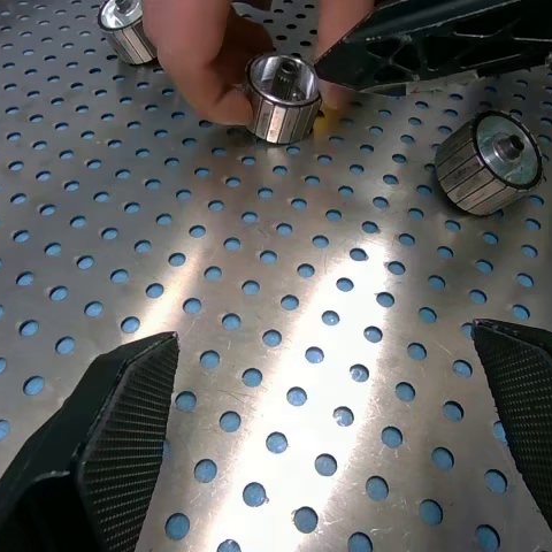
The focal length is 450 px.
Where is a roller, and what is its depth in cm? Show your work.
Pixel: (283, 98)
Endpoints: (279, 55), (287, 144)
Span in pixels = sqrt((287 - 279)**2 + (144 - 55)**2) = 89 px
Actual span ~ 3.9 cm
Depth = focal length * actual span / span in pixels = 450 * 3.9 / 89 = 19.7 cm
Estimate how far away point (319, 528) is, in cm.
12.7
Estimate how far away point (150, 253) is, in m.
0.18
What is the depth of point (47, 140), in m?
0.22
